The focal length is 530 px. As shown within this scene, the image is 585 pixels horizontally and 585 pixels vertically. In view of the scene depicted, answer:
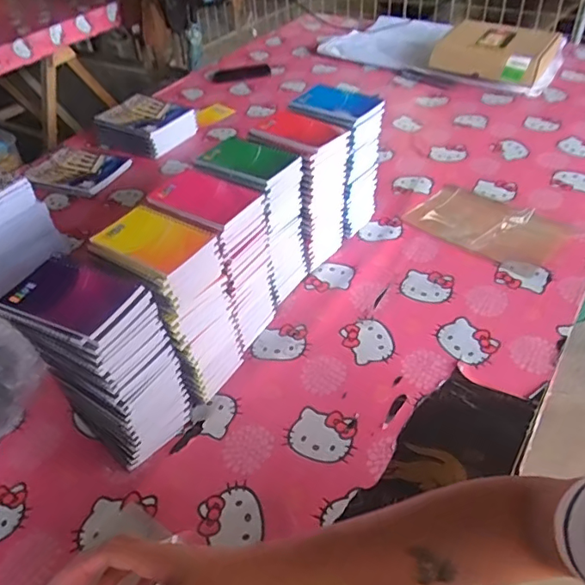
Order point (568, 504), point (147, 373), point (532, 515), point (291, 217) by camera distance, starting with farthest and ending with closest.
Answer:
point (291, 217) > point (147, 373) > point (532, 515) > point (568, 504)

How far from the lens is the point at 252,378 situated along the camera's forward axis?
2.434ft

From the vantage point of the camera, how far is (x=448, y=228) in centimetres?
97.7

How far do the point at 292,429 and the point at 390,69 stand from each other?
1.25 m

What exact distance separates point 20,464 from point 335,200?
0.59m

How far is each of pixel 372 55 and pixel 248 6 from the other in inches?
38.79

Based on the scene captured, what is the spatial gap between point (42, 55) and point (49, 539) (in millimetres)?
2322

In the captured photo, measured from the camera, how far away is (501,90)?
1.50 m

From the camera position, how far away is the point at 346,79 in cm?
159.4

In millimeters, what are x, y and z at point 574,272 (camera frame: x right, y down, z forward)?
(464, -33, 865)

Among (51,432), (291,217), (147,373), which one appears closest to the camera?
(147,373)

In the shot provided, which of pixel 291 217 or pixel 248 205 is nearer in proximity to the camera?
pixel 248 205

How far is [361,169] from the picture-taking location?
0.89 metres

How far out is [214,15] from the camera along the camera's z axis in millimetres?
2377

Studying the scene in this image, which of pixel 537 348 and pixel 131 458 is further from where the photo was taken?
pixel 537 348

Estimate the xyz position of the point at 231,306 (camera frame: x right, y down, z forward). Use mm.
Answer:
(-81, 19, 699)

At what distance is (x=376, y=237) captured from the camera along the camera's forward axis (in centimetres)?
97.0

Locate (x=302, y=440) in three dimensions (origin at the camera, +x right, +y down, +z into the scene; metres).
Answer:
(0.012, 0.187, 0.663)

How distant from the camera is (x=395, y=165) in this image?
1.15m

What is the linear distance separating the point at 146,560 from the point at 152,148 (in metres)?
1.05

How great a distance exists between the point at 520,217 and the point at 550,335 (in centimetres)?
28.8

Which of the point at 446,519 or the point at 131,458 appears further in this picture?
the point at 131,458

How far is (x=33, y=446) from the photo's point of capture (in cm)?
69.0
